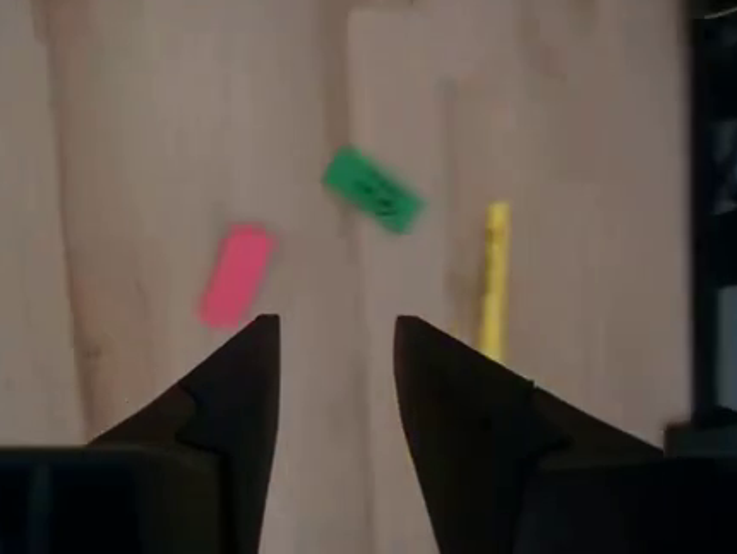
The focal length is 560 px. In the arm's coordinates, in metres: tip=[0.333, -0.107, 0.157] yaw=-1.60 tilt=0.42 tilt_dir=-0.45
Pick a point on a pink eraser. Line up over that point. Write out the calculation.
Pink eraser: at (249, 244)
Where the gripper would land: (259, 300)
Gap right in the image ≈ -0.006 m
Gap up in the image ≈ 0.026 m
Image right, in the arm's axes = (cos(yaw), sin(yaw)) = (cos(-1.60), sin(-1.60)) = (-0.029, -1.000)
Image up, in the arm's axes = (-sin(yaw), cos(yaw)) = (1.000, -0.029)
Move = gap right × image right + gap up × image up = -0.006 × (-0.029, -1.000) + 0.026 × (1.000, -0.029) = (0.026, 0.005) m
Goal = tip + move = (0.333, -0.107) + (0.026, 0.005) = (0.359, -0.102) m
Length of the move = √(0.026² + 0.005²) = 0.026 m
Lined up before moving (within 0.02 m)? 0.026 ≥ 0.02, so no
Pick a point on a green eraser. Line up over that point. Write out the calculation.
Green eraser: at (355, 177)
Where the gripper would land: (259, 300)
Gap right in the image ≈ 0.046 m
Gap up in the image ≈ 0.058 m
Image right, in the arm's axes = (cos(yaw), sin(yaw)) = (cos(-1.60), sin(-1.60)) = (-0.029, -1.000)
Image up, in the arm's axes = (-sin(yaw), cos(yaw)) = (1.000, -0.029)
Move = gap right × image right + gap up × image up = 0.046 × (-0.029, -1.000) + 0.058 × (1.000, -0.029) = (0.057, -0.048) m
Goal = tip + move = (0.333, -0.107) + (0.057, -0.048) = (0.390, -0.155) m
Length of the move = √(0.057² + (-0.048)²) = 0.075 m
Lined up before moving (within 0.02 m)? 0.075 ≥ 0.02, so no
